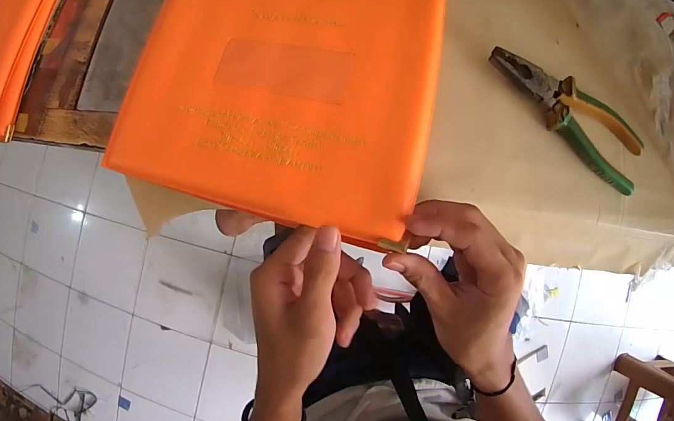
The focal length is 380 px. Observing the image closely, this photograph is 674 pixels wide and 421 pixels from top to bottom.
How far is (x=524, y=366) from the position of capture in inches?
41.86

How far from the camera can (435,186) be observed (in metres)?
0.28

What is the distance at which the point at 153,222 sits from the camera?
3.765ft

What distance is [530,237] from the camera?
29.9cm

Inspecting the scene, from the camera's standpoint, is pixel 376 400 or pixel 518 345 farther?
pixel 518 345

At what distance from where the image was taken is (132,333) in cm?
109.9

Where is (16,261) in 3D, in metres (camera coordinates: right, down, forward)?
(-1.254, 0.231, 1.113)

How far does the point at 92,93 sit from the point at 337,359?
17.76 inches

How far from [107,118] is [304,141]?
0.632 feet

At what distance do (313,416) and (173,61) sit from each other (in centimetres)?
43.4

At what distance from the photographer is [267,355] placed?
0.24m

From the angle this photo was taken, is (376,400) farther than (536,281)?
No

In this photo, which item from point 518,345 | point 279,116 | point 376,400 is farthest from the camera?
point 518,345

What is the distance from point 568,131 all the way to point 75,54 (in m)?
0.47

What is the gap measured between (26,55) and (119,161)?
0.19 meters

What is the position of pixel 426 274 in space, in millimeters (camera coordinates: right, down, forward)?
(57, 40, 234)

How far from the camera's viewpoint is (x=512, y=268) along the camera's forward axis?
21.8 cm

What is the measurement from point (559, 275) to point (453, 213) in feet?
3.71

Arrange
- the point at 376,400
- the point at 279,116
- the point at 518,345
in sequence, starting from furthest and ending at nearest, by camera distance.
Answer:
the point at 518,345, the point at 376,400, the point at 279,116

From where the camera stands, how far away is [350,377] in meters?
0.48

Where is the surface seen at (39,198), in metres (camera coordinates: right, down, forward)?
(-1.121, -0.030, 1.127)

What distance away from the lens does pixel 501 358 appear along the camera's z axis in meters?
0.25
